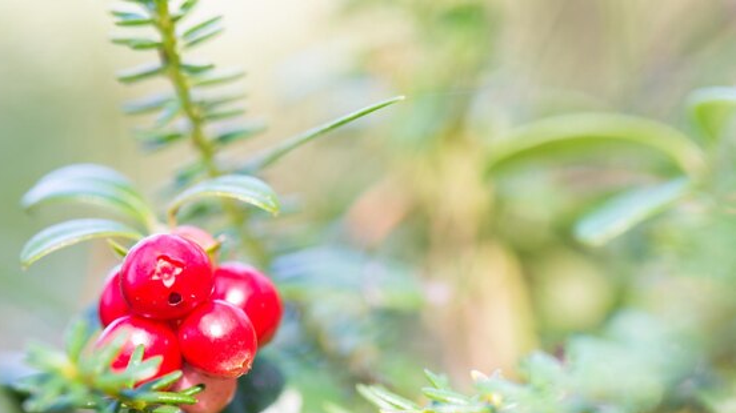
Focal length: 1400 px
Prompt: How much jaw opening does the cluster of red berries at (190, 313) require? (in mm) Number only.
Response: 13

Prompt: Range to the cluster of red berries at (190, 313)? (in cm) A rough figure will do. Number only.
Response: 12

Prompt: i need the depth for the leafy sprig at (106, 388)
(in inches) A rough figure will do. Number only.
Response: 4

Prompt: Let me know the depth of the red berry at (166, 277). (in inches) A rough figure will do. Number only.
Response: 4

